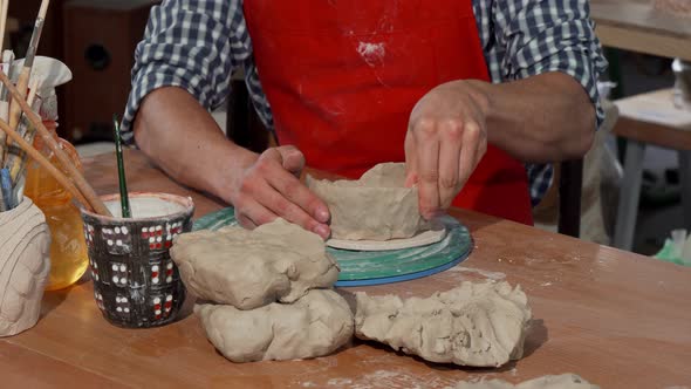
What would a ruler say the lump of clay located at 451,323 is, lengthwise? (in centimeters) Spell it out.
seventeen centimetres
